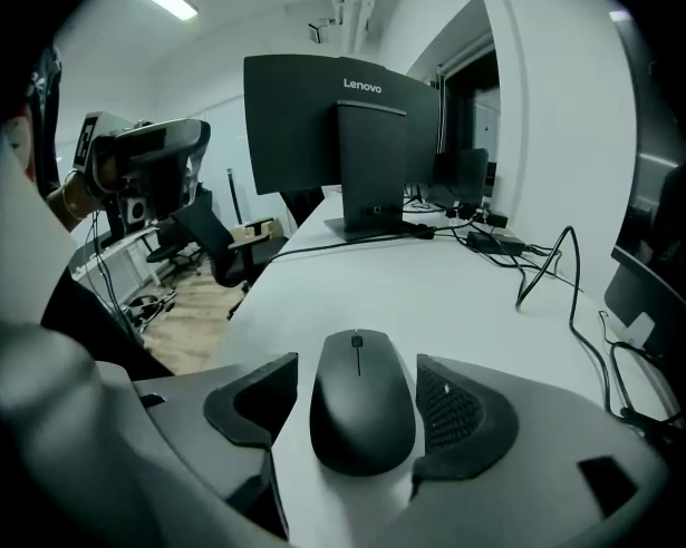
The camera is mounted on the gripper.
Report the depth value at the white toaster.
not in this picture

What depth would a depth sensor at the camera report for the point at [202, 214]?
0.936 metres

Where along the depth axis is the mouse, counting from the camera?
0.077 metres

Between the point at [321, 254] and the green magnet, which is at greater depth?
no green magnet visible

